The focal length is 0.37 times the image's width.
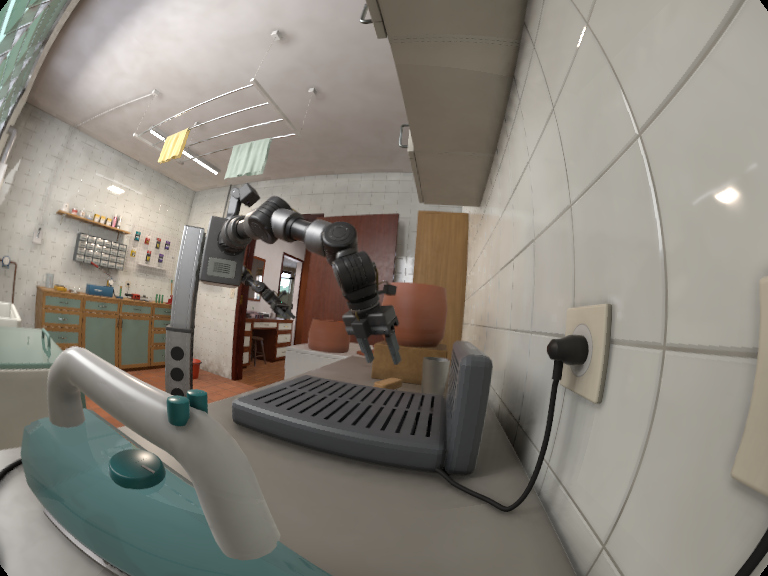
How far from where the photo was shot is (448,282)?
6.088 feet

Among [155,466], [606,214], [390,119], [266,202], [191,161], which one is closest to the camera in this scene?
[155,466]

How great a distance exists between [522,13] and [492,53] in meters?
0.12

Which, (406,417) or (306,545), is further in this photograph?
(406,417)

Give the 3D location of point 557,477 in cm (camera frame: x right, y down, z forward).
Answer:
(18.1, 19.8, 21.3)

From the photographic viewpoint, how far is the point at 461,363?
1.037ft

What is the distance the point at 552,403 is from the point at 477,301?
96.7 cm

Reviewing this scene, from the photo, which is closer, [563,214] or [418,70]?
[563,214]

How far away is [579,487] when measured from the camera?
0.540ft

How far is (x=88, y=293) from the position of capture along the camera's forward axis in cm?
187.0

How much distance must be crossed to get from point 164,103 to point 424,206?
111.70 inches

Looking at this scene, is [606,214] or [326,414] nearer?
[606,214]

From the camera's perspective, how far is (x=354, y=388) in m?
0.54

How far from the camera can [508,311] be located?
0.58 metres

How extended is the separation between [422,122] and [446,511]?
819mm

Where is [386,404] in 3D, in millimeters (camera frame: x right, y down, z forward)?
(4, 198, 458)

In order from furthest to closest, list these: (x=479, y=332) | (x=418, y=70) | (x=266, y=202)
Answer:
(x=479, y=332) > (x=266, y=202) > (x=418, y=70)

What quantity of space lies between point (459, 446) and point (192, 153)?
366.3 cm

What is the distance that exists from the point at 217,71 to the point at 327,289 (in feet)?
7.58

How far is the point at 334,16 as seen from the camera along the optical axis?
3.541ft

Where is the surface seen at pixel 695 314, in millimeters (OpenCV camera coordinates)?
(167, 14, 86)

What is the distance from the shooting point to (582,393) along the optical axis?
20.0cm

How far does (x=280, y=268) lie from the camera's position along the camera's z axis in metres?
5.58
